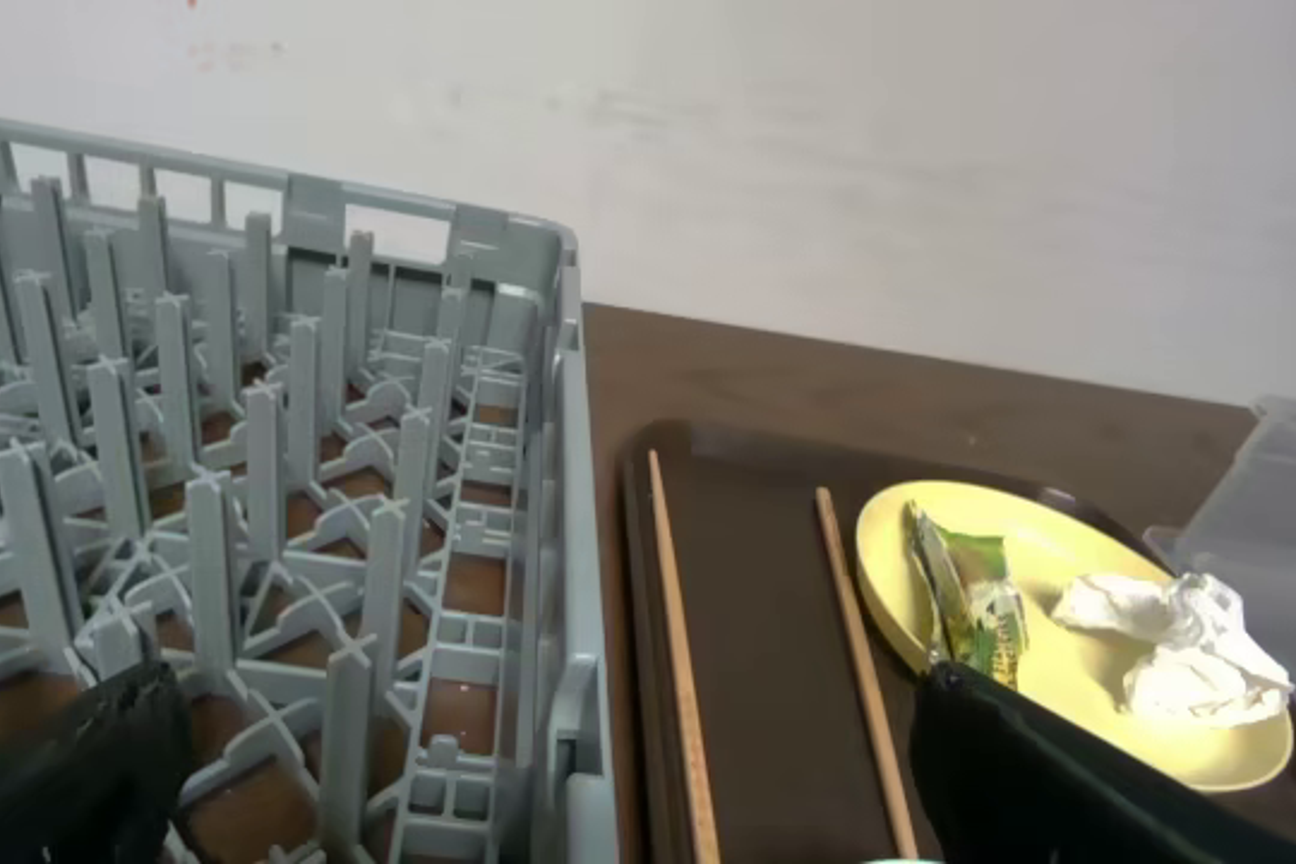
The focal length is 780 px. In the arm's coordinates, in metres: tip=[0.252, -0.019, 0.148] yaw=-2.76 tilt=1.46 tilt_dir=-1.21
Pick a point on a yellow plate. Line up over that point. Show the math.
Yellow plate: at (1222, 759)
Going straight down, the gripper lands: below the image
Error right in the image: about 0.311 m
Error up in the image: about 0.133 m
Image right, in the arm's axes = (cos(yaw), sin(yaw)) = (cos(-2.76), sin(-2.76)) = (-0.928, -0.372)
Image up, in the arm's axes = (-sin(yaw), cos(yaw)) = (0.372, -0.928)
Move = error right * image right + error up * image up = 0.311 * (-0.928, -0.372) + 0.133 * (0.372, -0.928) = (-0.239, -0.239) m
Goal = tip + move = (0.252, -0.019) + (-0.239, -0.239) = (0.013, -0.258) m
Length of the move = sqrt((-0.239)^2 + (-0.239)^2) = 0.338 m
Lined up before moving (within 0.02 m)? 0.338 >= 0.02, so no
